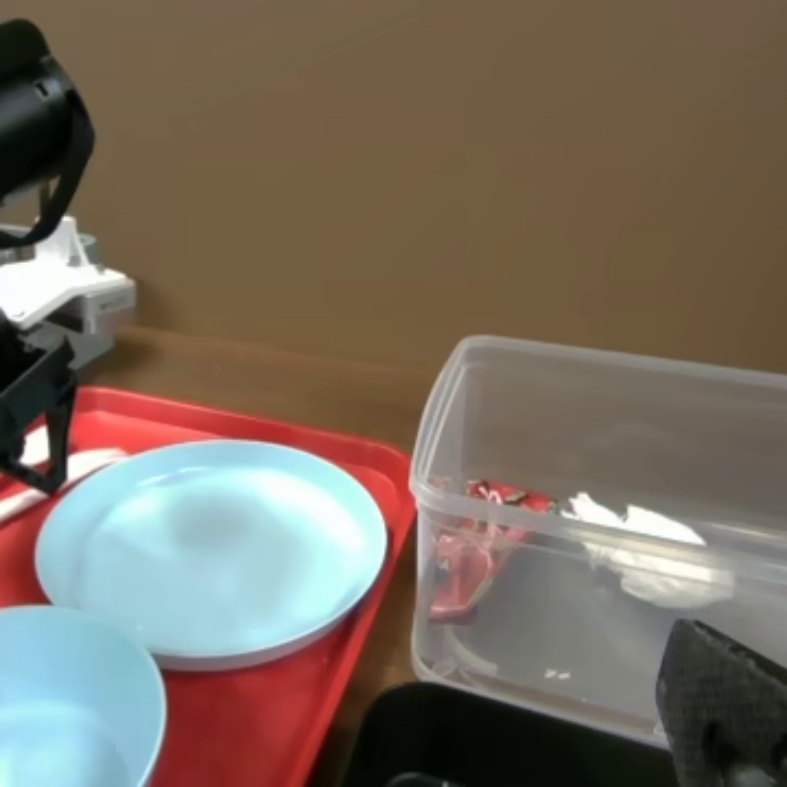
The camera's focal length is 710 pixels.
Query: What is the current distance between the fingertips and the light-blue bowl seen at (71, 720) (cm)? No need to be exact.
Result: 23cm
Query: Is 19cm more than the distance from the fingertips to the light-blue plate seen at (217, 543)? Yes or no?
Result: No
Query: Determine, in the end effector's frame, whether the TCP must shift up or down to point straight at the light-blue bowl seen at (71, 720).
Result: Down
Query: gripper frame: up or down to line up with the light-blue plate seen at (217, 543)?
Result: Down
